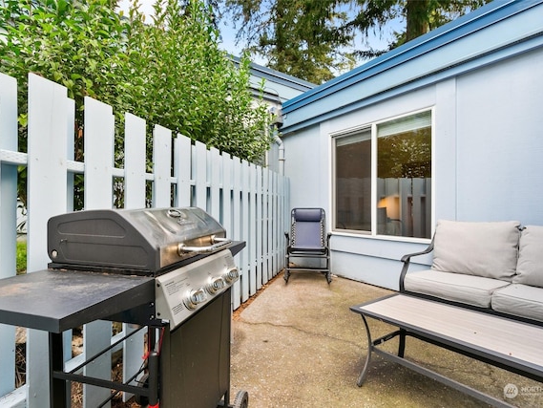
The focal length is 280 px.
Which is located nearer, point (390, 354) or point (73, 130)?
point (73, 130)

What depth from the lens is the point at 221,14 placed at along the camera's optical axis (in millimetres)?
6946

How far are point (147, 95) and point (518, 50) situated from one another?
11.8 ft

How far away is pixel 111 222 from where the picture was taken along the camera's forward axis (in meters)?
0.96

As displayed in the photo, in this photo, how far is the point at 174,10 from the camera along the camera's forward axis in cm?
249

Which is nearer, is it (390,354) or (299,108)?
(390,354)

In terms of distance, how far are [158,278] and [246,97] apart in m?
3.04

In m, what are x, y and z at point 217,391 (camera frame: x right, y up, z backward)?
(-0.26, -0.89, -1.35)

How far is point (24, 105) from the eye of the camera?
1.49 metres

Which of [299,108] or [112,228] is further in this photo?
[299,108]

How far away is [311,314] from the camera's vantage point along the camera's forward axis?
10.2ft

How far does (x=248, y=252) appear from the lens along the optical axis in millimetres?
3576

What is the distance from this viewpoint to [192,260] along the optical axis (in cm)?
113

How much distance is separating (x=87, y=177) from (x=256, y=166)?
255 cm

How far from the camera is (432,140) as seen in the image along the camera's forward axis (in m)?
3.59

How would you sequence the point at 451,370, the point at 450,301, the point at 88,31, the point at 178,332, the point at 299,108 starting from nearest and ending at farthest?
the point at 178,332 < the point at 88,31 < the point at 451,370 < the point at 450,301 < the point at 299,108

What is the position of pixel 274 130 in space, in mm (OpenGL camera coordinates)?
(52, 1379, -5340)

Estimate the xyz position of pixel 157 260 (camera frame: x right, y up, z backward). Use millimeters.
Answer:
(-364, -180, -910)

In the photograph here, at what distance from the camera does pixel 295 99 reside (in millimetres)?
5441

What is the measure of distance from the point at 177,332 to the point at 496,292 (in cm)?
244

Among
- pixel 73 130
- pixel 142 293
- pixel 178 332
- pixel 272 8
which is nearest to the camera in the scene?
pixel 142 293

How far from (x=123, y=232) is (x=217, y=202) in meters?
1.76

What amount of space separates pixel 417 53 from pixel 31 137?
4099 mm
